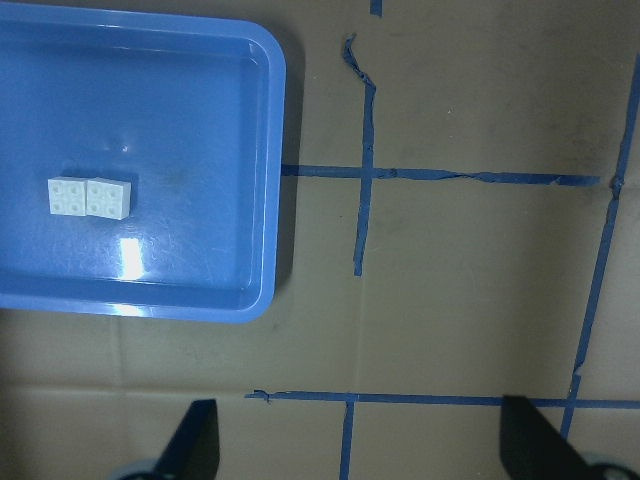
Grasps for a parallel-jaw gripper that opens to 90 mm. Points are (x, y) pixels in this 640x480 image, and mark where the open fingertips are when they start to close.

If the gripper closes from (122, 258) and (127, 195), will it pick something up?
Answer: No

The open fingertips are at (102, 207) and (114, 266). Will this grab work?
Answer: No

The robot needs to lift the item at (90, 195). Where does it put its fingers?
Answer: [[92, 165], [95, 223]]

